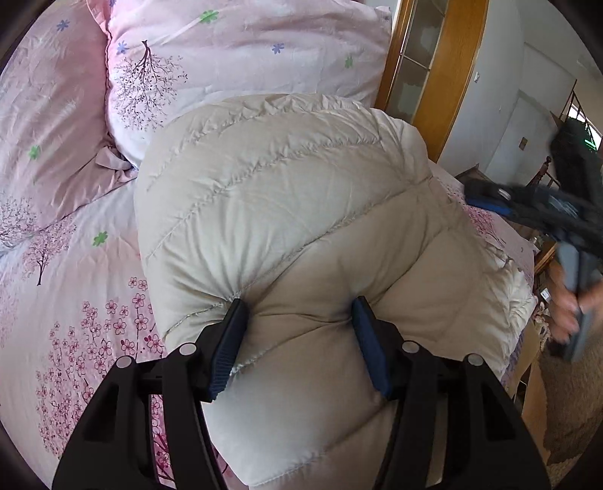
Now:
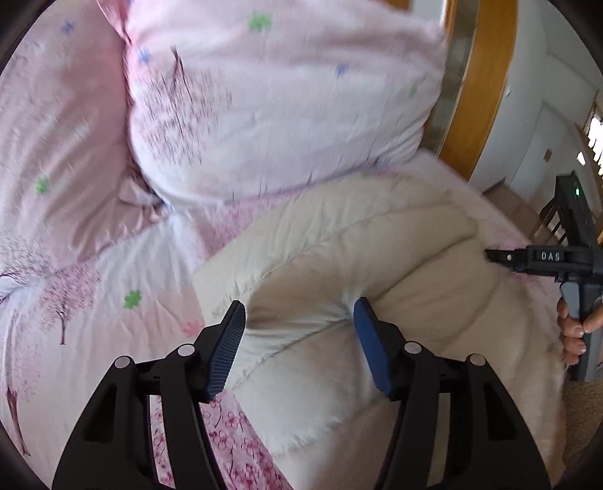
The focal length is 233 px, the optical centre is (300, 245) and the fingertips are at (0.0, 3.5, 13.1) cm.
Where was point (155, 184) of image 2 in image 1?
[125, 150]
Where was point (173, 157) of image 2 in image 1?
[140, 125]
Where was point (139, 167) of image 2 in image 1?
[113, 137]
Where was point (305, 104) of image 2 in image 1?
[245, 79]
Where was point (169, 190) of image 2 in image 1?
[136, 154]
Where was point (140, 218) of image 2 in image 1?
[112, 179]
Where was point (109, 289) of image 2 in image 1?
[82, 234]
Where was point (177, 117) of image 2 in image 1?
[145, 94]
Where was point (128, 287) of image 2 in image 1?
[98, 230]
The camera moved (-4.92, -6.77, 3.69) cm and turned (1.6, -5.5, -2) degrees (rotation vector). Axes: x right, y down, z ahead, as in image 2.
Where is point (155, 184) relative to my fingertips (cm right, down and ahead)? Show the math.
Match in image 1: (125, 150)
Lens distortion: too large to triangulate
Depth ~ 24.3 cm
Right of the camera ~ -18.1 cm
Down from the camera ~ -7.7 cm
Offset = (right, down, depth) - fingertips = (-18.1, -7.7, 24.3) - (0.0, 3.5, 13.1) = (-18.1, -11.2, 11.2) cm
Between the fingers? no
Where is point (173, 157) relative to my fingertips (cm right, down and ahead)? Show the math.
Match in image 1: (140, 125)
Lens distortion: too large to triangulate
Depth ~ 25.1 cm
Right of the camera ~ -16.3 cm
Down from the camera ~ -11.3 cm
Offset = (right, down, depth) - fingertips = (-16.3, -11.3, 25.1) - (0.0, 3.5, 13.1) = (-16.3, -14.8, 12.0) cm
Between the fingers? no
